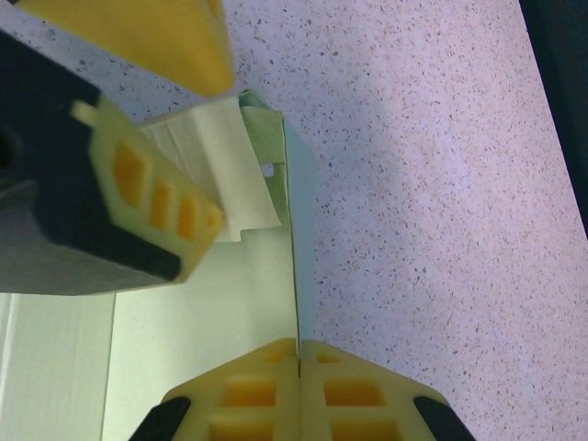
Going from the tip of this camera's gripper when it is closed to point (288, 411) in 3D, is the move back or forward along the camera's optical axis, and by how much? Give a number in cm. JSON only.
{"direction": "back", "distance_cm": 3.3}

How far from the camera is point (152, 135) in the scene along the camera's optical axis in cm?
10.6

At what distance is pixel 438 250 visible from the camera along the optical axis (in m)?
0.28

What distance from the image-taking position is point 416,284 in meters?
0.27

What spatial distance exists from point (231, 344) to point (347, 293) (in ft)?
0.34

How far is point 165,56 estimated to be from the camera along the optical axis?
4.40 inches

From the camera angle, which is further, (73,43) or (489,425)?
(489,425)

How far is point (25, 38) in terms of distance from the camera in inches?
6.40

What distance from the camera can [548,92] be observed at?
38.8cm

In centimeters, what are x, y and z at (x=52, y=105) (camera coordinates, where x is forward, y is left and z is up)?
(4.8, 3.3, 1.6)

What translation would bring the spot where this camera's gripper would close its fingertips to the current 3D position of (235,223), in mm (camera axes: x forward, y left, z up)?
(18, 20, 35)

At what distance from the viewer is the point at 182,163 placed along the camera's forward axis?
0.350ft

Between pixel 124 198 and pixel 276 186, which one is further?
pixel 276 186

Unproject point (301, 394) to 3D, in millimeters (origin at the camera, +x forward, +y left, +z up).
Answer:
(65, -1, -31)

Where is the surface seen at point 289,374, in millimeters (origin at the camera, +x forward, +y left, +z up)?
(72, 1, -30)

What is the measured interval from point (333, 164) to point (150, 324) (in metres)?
0.15

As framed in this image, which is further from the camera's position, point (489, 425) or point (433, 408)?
point (489, 425)

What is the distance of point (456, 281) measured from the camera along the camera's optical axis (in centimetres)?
28.9

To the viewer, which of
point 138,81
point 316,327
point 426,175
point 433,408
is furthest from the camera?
point 426,175

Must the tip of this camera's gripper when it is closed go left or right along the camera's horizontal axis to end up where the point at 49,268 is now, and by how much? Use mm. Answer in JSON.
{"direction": "left", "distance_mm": 41}

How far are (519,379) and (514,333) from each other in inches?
1.63

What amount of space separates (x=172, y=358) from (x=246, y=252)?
0.06 m

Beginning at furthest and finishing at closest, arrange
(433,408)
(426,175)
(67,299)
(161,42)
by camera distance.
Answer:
(426,175), (67,299), (161,42), (433,408)

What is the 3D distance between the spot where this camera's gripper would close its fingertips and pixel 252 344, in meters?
0.07

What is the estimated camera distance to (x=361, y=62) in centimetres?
26.0

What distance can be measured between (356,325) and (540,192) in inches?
10.37

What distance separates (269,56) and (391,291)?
0.581ft
